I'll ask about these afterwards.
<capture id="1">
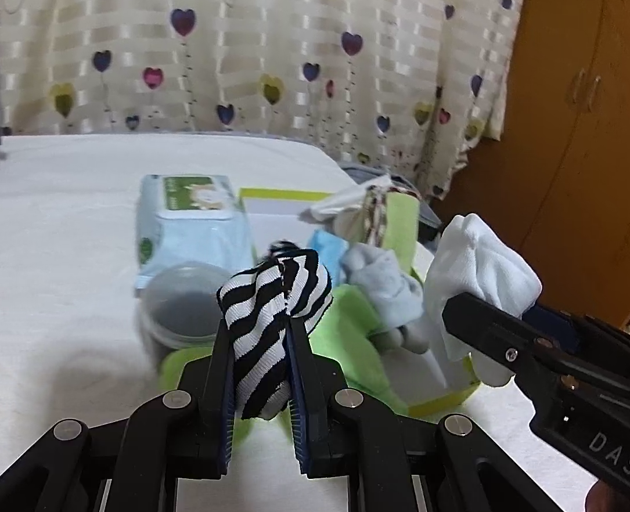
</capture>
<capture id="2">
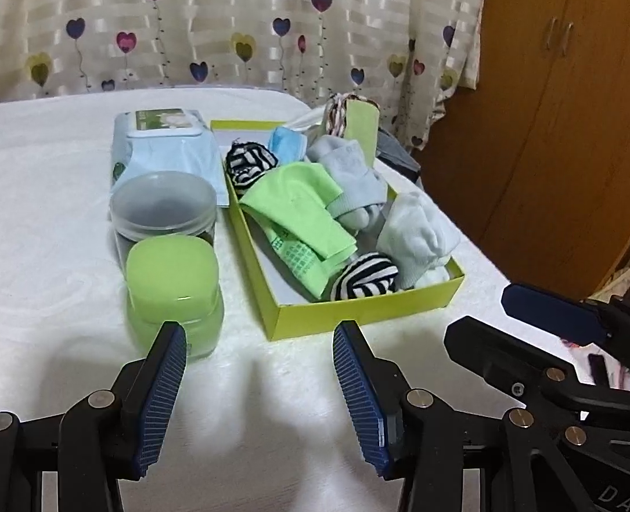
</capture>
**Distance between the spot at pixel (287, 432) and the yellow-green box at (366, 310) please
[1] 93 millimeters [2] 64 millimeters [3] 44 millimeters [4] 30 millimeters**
1

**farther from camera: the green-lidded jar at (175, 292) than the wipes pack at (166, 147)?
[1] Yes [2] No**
2

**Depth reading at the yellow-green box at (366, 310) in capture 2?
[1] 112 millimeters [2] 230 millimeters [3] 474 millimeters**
2

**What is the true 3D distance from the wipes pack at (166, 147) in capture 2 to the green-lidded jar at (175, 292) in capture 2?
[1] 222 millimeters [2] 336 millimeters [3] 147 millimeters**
3

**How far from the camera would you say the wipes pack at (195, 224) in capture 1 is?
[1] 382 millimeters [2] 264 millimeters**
2

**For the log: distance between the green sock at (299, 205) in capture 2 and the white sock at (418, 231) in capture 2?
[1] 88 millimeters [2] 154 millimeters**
1

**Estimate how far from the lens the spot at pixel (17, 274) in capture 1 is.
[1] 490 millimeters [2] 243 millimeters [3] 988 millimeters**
2

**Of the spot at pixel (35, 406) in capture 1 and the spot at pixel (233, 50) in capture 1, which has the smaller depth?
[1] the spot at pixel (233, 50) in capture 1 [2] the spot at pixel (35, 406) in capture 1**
2

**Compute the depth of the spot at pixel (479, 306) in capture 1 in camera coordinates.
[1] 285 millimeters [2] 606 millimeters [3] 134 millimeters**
3

